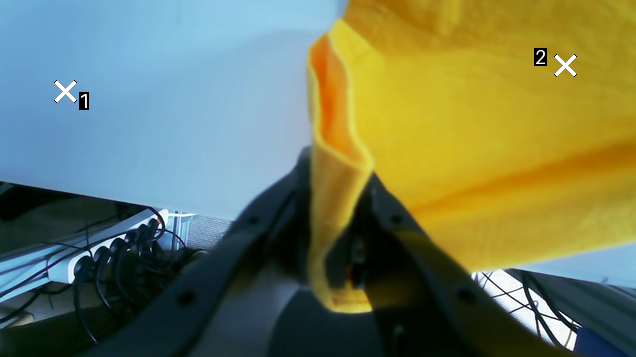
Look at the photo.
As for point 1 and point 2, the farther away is point 1.
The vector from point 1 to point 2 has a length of 0.27m.
